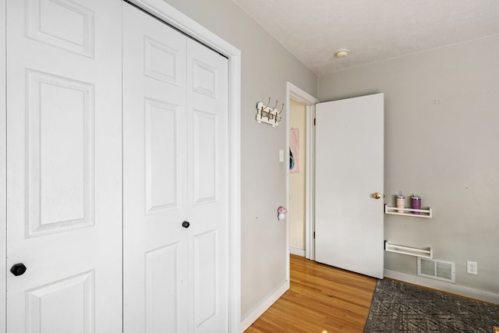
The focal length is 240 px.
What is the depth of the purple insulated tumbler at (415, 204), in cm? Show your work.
Opposite edges: (415, 195), (415, 214)
Real size ≈ 20.1 cm
Size in the image = 214 − 195 = 19 px
Distance = focal length × real size / size in the image = 240 × 20.1 / 19 = 253.9 cm
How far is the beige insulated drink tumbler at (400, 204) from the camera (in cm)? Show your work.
Opposite edges: (400, 193), (400, 213)
Real size ≈ 21.4 cm
Size in the image = 213 − 193 = 20 px
Distance = focal length × real size / size in the image = 240 × 21.4 / 20 = 256.8 cm
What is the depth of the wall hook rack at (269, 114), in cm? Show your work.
Opposite edges: (269, 97), (270, 125)
Real size ≈ 23.8 cm
Size in the image = √((270 − 269)² + (125 − 97)²) = 28 px
Distance = focal length × real size / size in the image = 240 × 23.8 / 28 = 204.0 cm
